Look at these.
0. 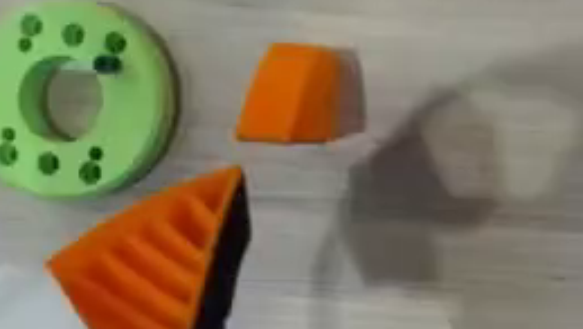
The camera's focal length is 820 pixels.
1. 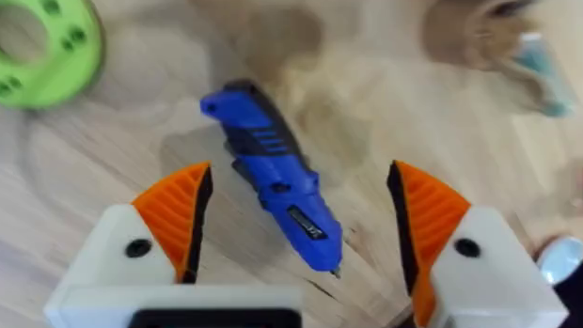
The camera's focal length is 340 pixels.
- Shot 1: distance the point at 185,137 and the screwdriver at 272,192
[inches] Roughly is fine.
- Roughly 3 inches
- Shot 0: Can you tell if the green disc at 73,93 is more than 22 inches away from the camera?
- No
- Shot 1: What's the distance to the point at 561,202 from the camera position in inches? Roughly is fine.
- Roughly 19 inches
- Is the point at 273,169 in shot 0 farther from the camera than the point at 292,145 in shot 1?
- Yes
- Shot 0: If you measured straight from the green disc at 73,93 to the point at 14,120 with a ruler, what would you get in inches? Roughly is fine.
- Roughly 1 inch
